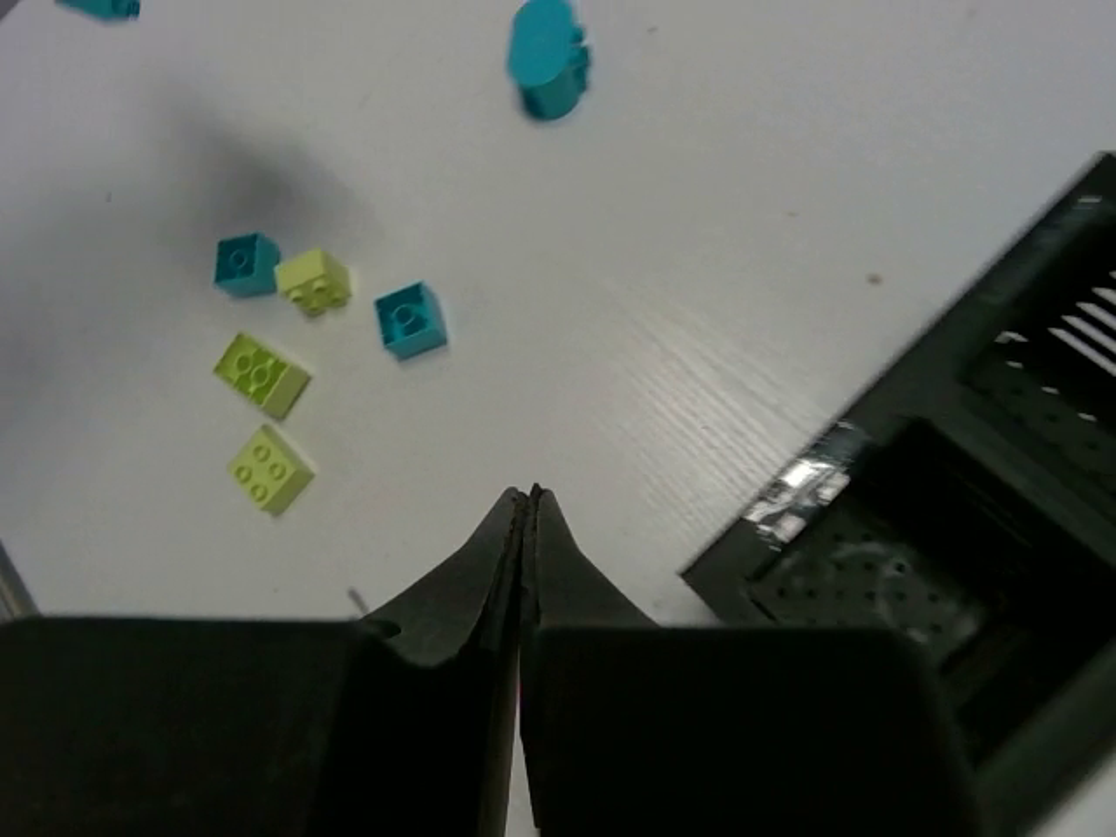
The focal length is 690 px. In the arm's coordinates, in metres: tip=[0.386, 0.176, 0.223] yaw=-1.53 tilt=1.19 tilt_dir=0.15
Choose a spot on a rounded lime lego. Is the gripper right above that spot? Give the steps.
Rounded lime lego: pixel (265, 469)
Spot straight below the gripper: (647, 575)
Offset right in the image ≈ -0.215 m
Offset up in the image ≈ 0.059 m
Image right, in the arm's axes = (cos(yaw), sin(yaw)) = (cos(-1.53), sin(-1.53)) = (0.041, -0.999)
Image up, in the arm's axes = (-sin(yaw), cos(yaw)) = (0.999, 0.041)
Move = offset right * image right + offset up * image up = -0.215 * (0.041, -0.999) + 0.059 * (0.999, 0.041) = (0.050, 0.217) m
Target = tip + move = (0.386, 0.176) + (0.050, 0.217) = (0.436, 0.393) m
Length of the move = sqrt(0.050^2 + 0.217^2) = 0.223 m
Lined up (within 0.02 m)? 0.223 >= 0.02, so no
